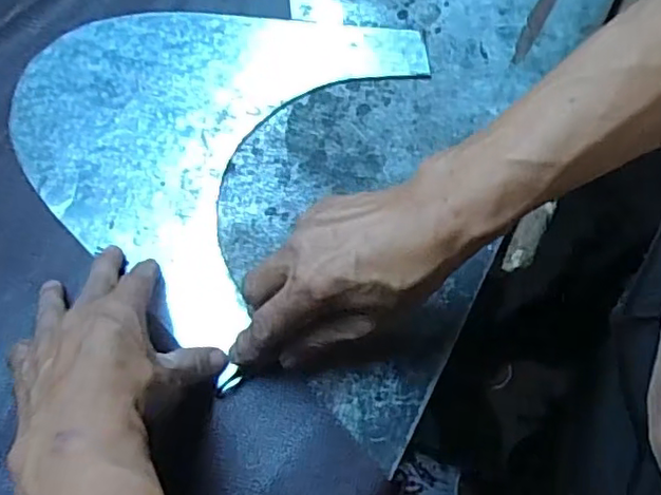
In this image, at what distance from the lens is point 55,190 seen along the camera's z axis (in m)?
0.467

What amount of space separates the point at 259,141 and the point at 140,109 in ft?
0.307

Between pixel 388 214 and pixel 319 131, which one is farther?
pixel 319 131

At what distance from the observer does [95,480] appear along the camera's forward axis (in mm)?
255

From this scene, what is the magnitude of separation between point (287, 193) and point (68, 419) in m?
0.234

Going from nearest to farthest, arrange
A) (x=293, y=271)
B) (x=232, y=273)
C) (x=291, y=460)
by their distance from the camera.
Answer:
1. (x=293, y=271)
2. (x=291, y=460)
3. (x=232, y=273)

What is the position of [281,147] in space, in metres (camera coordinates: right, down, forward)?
(-0.036, -0.074, 0.485)

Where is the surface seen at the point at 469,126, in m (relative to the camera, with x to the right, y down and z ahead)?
(0.102, -0.090, 0.487)

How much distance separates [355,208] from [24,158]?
26.4cm

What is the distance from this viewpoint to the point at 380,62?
1.683 feet

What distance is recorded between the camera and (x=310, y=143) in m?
0.487

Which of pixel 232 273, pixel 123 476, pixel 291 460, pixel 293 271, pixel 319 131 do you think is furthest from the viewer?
pixel 319 131

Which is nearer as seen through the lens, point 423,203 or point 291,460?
point 423,203

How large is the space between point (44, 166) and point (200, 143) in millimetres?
112

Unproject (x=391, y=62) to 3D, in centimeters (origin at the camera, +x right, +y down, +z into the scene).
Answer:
(4.7, -14.3, 51.2)

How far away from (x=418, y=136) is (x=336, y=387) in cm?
19.4

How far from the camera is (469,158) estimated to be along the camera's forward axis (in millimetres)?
348

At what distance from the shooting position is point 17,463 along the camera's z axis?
276 millimetres

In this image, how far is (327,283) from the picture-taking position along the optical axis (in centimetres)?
34.2

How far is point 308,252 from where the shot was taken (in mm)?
352

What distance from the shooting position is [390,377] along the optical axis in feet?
1.352

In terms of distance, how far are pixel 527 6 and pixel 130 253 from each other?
36.0 cm
